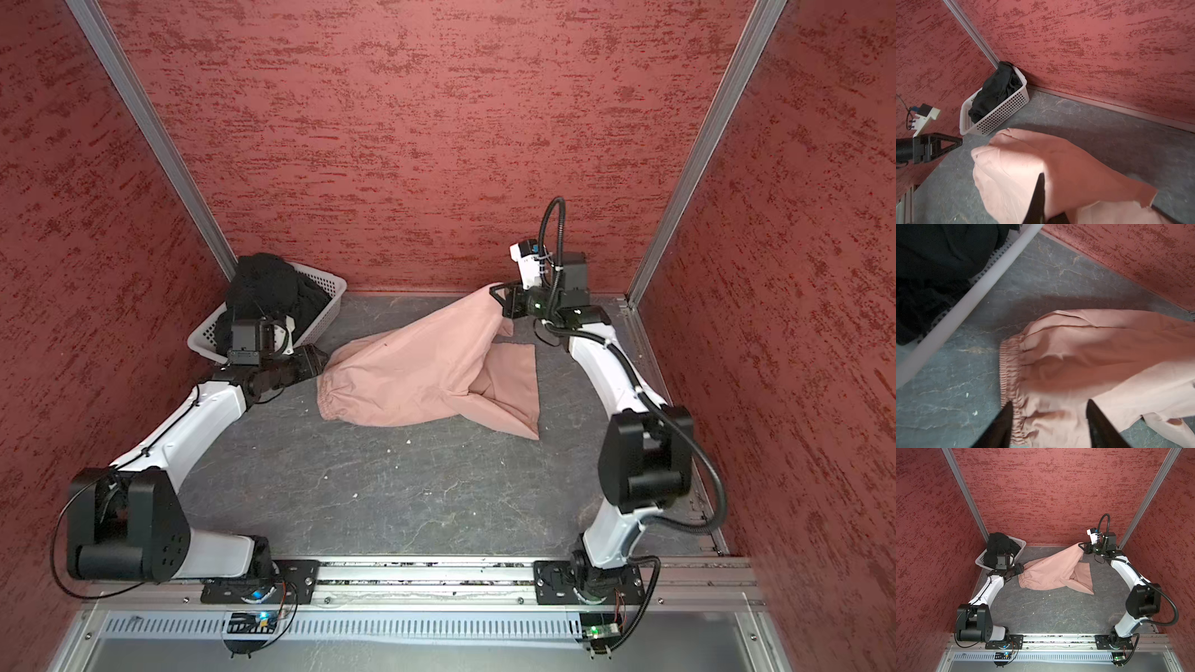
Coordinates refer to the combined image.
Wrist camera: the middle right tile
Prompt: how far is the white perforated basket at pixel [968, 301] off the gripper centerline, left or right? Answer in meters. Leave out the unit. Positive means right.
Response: -0.079

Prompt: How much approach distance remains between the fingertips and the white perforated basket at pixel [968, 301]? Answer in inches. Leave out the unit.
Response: 2.6

